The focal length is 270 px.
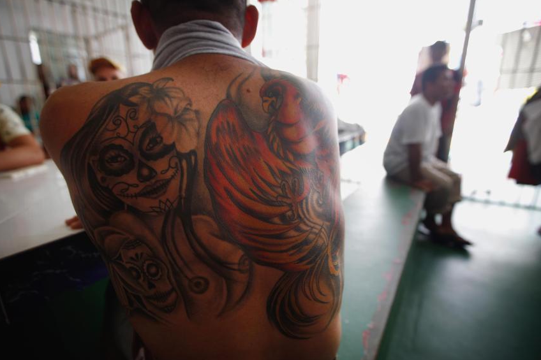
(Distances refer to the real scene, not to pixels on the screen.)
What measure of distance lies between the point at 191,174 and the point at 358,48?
3596mm

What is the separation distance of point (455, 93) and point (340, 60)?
1.40 m

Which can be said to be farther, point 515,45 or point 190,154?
point 515,45

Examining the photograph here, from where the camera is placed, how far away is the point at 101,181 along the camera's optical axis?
0.53 m

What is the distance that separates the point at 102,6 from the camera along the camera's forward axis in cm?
384

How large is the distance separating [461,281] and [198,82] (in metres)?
2.12

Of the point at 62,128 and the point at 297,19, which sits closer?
the point at 62,128

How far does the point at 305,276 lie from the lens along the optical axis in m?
0.62

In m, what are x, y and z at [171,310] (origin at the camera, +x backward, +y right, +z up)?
(-0.56, -0.20, -0.27)

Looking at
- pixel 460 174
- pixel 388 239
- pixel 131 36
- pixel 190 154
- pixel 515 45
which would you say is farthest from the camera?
pixel 131 36

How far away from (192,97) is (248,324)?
0.49 metres

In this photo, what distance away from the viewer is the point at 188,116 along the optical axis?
55 cm

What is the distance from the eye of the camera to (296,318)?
614 mm

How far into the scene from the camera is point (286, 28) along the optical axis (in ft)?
11.5

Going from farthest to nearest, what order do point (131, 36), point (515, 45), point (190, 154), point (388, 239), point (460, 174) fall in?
point (131, 36)
point (515, 45)
point (460, 174)
point (388, 239)
point (190, 154)

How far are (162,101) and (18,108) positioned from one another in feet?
14.0

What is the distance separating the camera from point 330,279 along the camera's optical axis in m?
0.66

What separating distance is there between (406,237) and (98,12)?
389 cm

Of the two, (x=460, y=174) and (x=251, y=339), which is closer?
(x=251, y=339)

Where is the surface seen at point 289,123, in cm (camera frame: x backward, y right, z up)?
(-60, 4, 12)

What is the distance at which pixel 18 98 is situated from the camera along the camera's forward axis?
3.42 meters

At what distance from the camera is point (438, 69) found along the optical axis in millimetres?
2241

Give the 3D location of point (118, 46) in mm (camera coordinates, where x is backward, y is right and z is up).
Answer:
(-4047, -2314, 2036)
